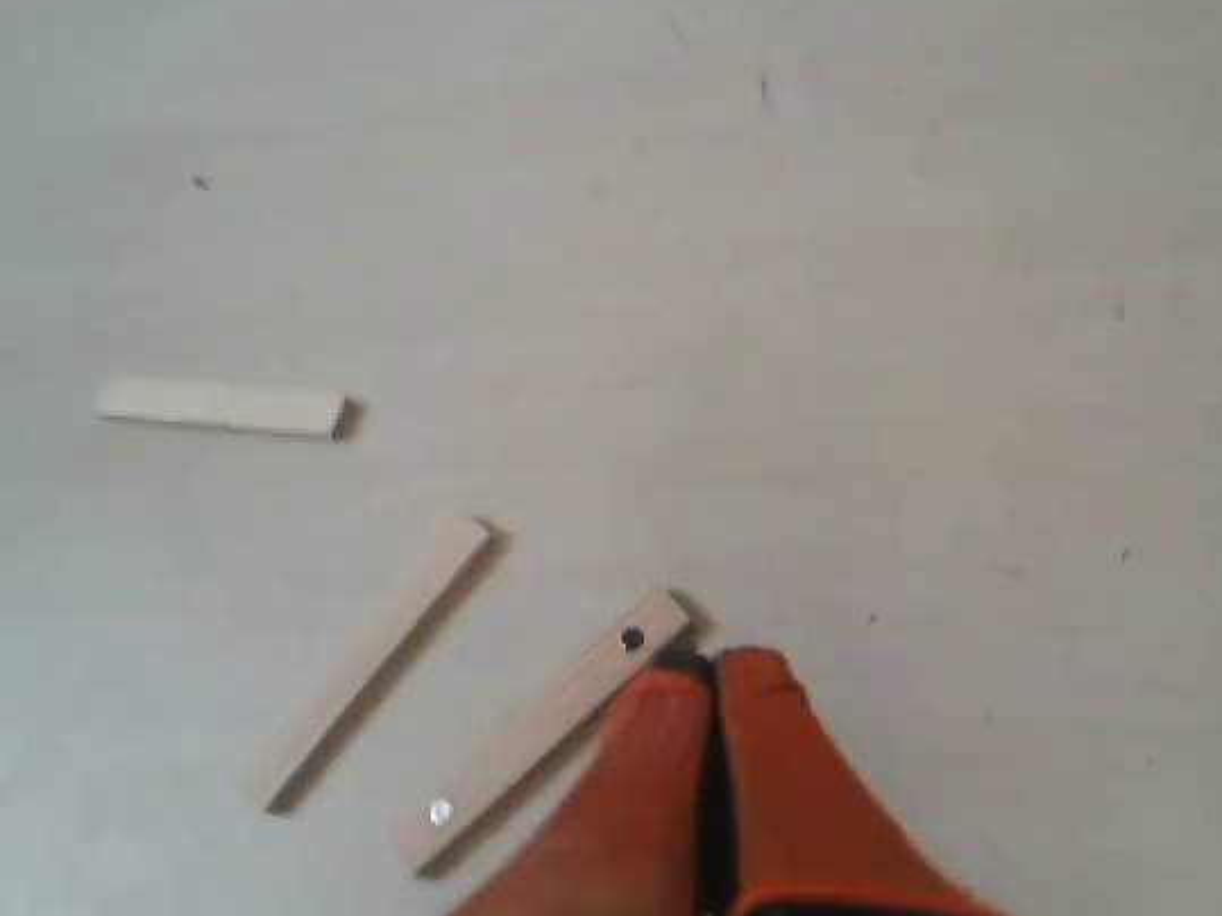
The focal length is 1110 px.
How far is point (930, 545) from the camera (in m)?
0.350
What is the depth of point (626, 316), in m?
0.424
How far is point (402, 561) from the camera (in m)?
0.391
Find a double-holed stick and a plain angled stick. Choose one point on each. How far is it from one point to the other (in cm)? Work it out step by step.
Double-holed stick: at (545, 731), depth ≈ 34.4 cm
Plain angled stick: at (375, 665), depth ≈ 36.9 cm
Difference in the image plane ≈ 6.2 cm
Depth difference = 36.9 − 34.4 = 2.5 cm
Total distance = √(difference in the image plane² + depth difference²) = √(6.2² + 2.5²) = 6.7 cm
